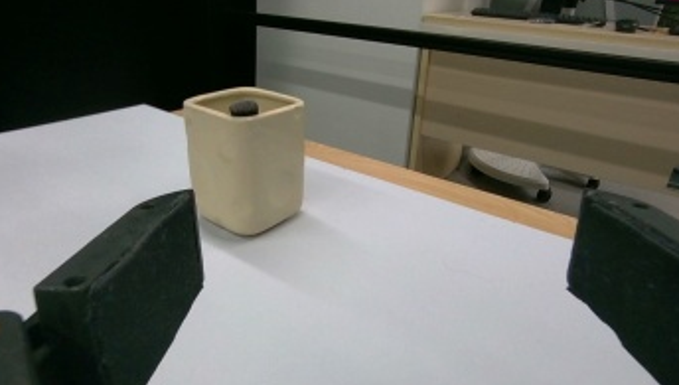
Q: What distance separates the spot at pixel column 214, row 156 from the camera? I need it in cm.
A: 33.8 centimeters
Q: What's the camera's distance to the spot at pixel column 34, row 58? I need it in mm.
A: 1095 millimeters
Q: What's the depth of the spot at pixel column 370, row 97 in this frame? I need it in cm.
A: 161.9 centimeters
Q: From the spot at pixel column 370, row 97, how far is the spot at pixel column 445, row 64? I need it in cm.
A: 31.4 centimeters
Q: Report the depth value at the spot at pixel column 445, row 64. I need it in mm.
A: 1431 millimeters
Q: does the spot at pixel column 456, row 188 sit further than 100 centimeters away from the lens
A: No
